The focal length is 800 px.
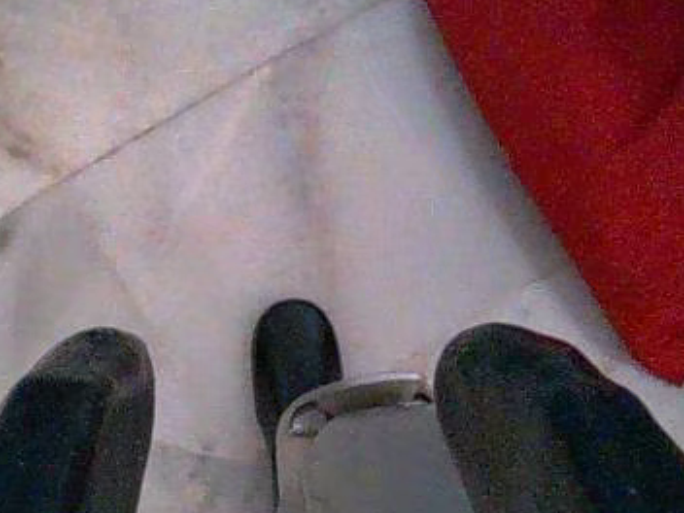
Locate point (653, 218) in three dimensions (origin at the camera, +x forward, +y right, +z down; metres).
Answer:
(0.595, 0.219, -0.026)

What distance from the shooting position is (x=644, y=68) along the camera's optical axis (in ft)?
1.920

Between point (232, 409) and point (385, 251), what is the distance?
0.177m

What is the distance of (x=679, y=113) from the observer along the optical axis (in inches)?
22.88

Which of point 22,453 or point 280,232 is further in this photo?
point 280,232

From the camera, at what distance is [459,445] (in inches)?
3.99

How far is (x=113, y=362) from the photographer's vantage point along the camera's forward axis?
0.083 metres

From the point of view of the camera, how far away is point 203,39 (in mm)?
655

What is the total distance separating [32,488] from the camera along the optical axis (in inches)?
2.39

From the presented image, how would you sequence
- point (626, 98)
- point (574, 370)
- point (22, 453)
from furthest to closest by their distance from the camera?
point (626, 98) → point (574, 370) → point (22, 453)

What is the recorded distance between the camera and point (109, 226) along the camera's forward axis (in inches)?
24.85

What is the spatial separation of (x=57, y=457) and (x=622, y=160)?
575 millimetres

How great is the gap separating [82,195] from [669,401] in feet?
1.650

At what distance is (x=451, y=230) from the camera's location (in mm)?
659

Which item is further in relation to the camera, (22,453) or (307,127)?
(307,127)

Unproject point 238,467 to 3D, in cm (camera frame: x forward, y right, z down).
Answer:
(62.5, -8.4, 17.0)

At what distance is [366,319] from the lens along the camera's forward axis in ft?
2.116

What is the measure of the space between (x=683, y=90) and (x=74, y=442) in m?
0.588

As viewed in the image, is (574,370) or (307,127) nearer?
(574,370)

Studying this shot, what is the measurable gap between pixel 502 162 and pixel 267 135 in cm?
19.2

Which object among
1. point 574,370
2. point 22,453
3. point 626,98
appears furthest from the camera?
point 626,98

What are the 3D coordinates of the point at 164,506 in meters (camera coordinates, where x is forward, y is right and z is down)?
(0.617, -0.143, 0.202)

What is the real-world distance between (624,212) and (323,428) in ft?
1.176
